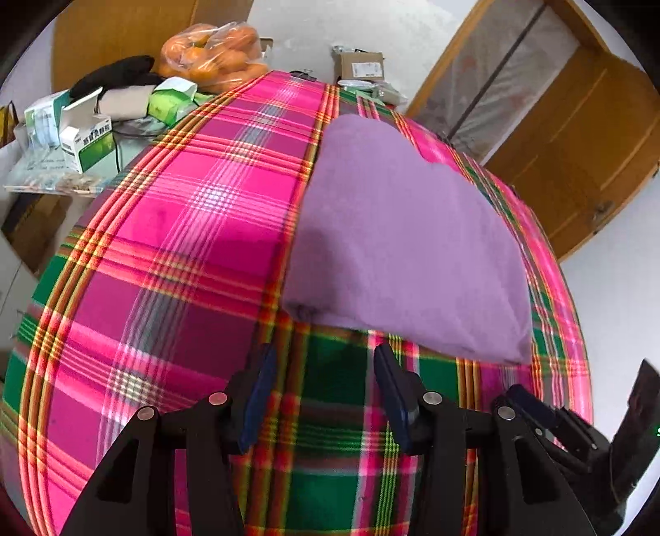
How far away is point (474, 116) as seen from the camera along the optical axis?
1.244 metres

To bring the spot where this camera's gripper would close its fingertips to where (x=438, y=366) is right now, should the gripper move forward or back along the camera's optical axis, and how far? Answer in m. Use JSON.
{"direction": "forward", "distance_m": 0.029}

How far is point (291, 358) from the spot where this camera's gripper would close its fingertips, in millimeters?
20

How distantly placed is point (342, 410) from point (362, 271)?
0.248 feet

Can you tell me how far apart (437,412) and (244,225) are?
0.502 feet

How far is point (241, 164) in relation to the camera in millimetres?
191

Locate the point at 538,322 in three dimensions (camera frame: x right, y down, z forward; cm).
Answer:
(27.7, 5.2, 24.7)

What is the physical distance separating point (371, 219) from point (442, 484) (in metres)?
0.138

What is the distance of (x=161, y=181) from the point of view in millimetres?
154

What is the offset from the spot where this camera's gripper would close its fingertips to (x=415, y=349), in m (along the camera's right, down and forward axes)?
(0.059, 0.010, 0.029)

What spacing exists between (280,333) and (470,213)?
0.206m

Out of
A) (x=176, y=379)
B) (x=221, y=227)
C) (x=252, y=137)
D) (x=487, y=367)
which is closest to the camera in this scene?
(x=176, y=379)

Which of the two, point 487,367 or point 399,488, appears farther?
point 487,367

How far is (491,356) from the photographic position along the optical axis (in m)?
0.156

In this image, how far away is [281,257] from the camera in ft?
0.526

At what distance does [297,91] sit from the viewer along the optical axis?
32.7 centimetres

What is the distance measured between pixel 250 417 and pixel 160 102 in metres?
0.586

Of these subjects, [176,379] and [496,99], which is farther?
[496,99]

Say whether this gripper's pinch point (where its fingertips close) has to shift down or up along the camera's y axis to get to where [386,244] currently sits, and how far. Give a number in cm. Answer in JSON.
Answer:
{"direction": "up", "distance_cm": 5.7}

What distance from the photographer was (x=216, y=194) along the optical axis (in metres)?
0.166

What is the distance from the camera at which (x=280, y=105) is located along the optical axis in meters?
0.274

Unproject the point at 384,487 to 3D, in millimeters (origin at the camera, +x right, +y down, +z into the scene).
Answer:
(32, 116, 107)

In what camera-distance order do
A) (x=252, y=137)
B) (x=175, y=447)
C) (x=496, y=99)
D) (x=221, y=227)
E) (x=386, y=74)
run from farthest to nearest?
(x=496, y=99)
(x=386, y=74)
(x=252, y=137)
(x=221, y=227)
(x=175, y=447)

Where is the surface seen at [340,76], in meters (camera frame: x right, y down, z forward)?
(0.055, -0.948, 0.880)

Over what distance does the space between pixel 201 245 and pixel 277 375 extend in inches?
3.58

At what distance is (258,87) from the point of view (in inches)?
11.68

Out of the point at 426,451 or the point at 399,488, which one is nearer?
the point at 426,451
